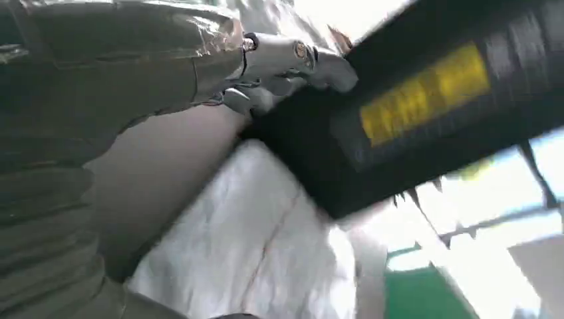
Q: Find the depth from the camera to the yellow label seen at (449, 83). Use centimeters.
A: Approx. 20.7 cm
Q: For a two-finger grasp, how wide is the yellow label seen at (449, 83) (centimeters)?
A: Approx. 3.5 cm
